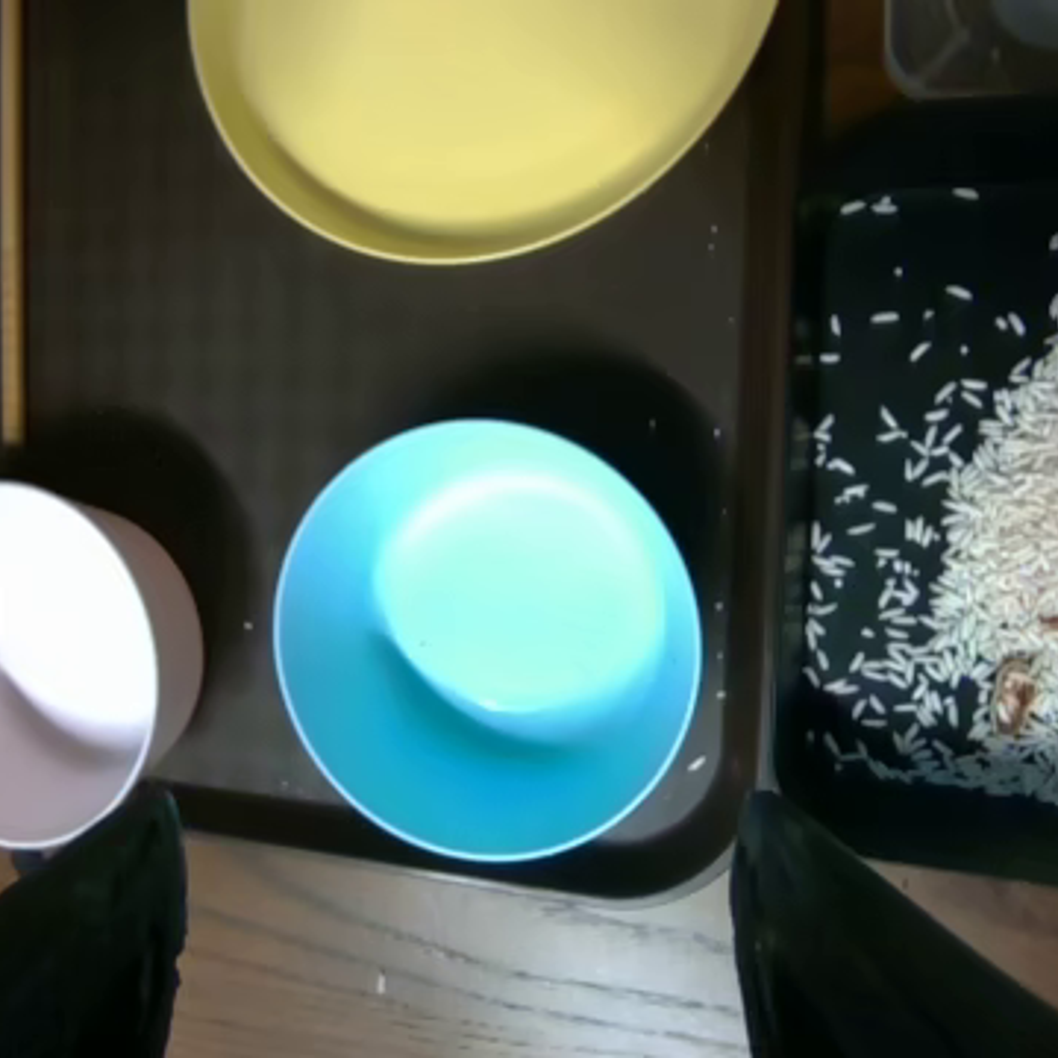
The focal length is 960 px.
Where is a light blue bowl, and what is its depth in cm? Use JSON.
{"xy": [486, 612], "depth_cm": 30.0}
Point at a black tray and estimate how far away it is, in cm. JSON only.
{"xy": [242, 351], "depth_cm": 32.8}
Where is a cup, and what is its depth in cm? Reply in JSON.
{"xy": [33, 621], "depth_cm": 35.8}
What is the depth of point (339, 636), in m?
0.296
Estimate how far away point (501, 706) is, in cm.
30.1
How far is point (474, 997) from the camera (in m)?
0.317
